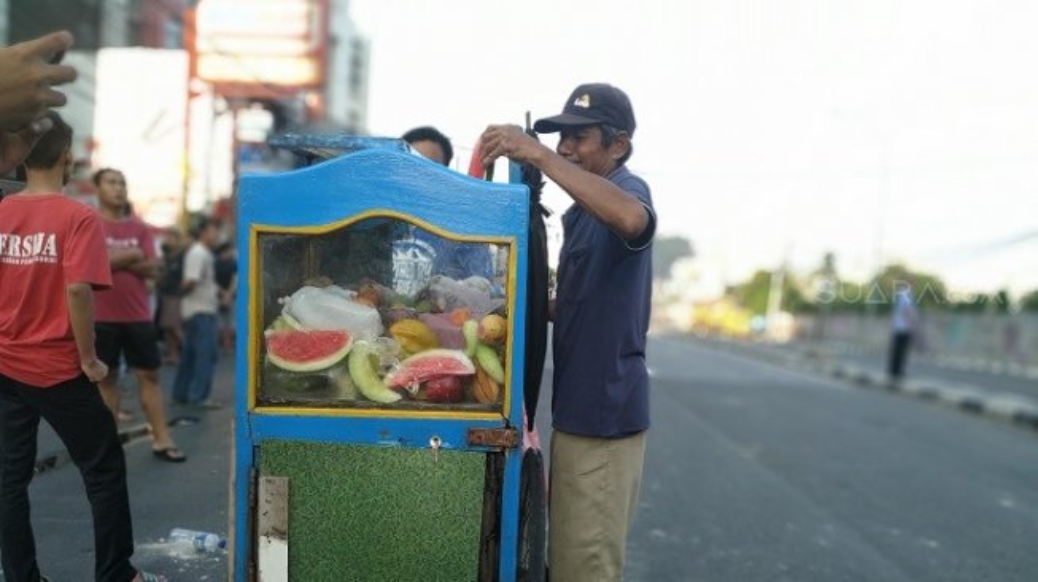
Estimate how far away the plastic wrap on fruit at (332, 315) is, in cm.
253.7
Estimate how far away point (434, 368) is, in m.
2.53
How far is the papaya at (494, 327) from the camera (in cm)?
252.3
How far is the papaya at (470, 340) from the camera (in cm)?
255.5
